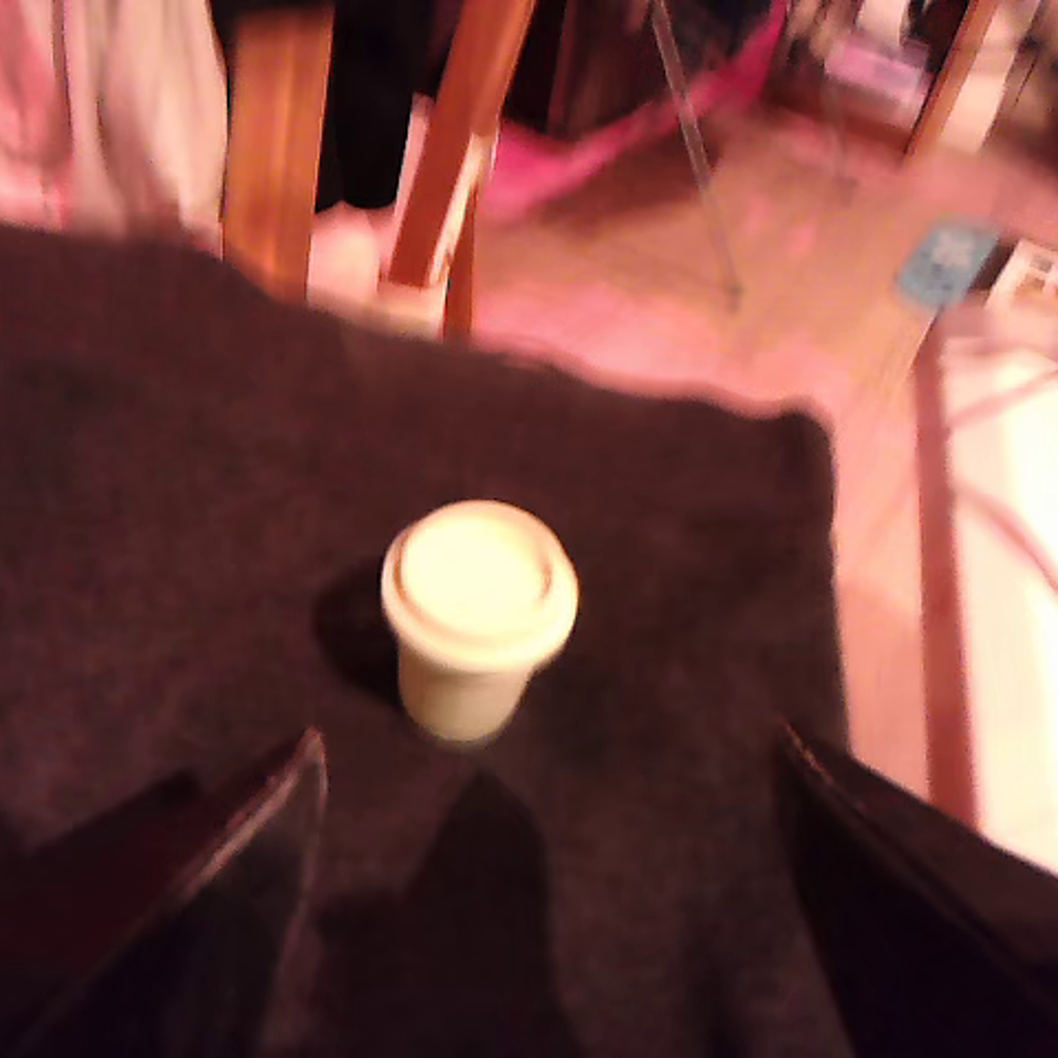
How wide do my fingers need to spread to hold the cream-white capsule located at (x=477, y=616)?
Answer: Roughly 3.4 centimetres.
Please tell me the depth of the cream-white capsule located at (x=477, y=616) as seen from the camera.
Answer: Looks like 17.4 centimetres.
